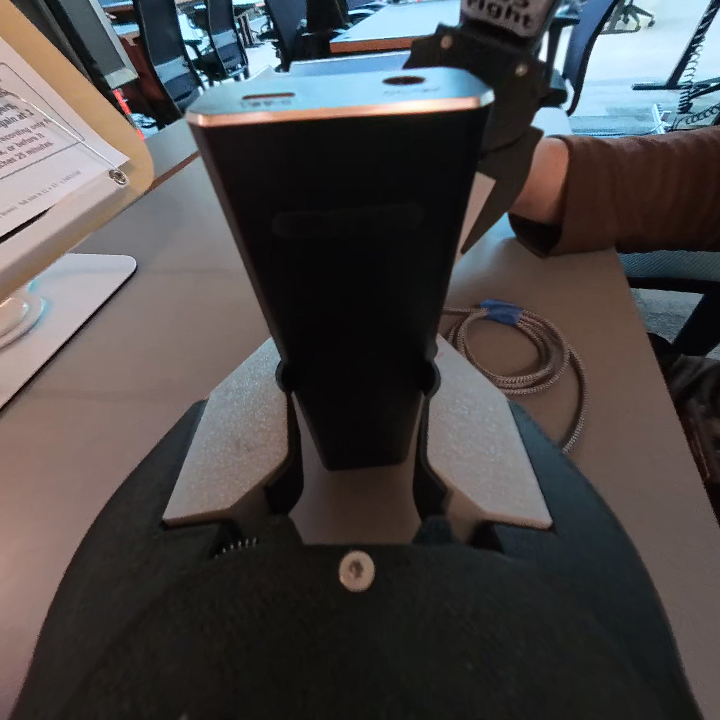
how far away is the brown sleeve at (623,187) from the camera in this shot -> 24.7 centimetres.
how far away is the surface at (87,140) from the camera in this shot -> 24.4 centimetres.
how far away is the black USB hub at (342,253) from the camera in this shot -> 6.7 centimetres.
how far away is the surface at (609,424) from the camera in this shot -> 18.1 centimetres.
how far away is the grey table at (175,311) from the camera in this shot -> 27.7 centimetres.
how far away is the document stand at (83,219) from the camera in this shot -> 22.0 centimetres.
